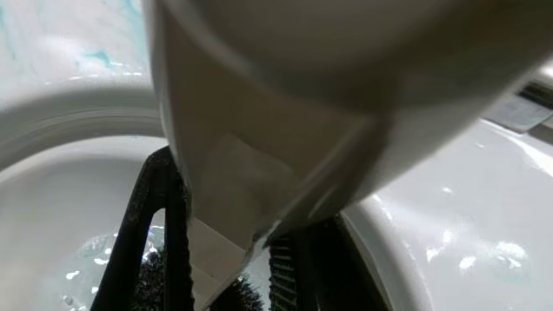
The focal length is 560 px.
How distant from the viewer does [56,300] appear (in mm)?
370

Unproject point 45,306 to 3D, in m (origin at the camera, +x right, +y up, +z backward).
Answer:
(-0.161, -0.105, -0.363)

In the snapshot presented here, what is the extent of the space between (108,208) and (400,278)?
7.54 inches

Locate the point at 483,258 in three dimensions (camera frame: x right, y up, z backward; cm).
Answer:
(9.2, -4.7, -27.1)

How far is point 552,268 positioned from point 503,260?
22 mm

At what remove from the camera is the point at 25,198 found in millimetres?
324

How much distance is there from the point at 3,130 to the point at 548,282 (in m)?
0.27

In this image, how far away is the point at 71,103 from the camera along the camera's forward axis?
27.1 cm

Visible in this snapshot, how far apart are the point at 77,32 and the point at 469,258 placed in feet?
0.70

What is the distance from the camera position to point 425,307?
262 millimetres

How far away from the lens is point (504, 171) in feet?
0.93

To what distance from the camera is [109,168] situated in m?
0.33

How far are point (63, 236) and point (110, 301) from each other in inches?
12.05

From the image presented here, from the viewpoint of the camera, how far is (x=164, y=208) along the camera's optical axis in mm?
104

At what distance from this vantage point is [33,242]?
0.35 metres

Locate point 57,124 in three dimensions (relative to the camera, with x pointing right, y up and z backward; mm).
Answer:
(-118, 17, -287)

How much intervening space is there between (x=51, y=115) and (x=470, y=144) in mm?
206

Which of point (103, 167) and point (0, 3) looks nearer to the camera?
point (0, 3)

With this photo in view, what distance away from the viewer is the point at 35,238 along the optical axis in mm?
346
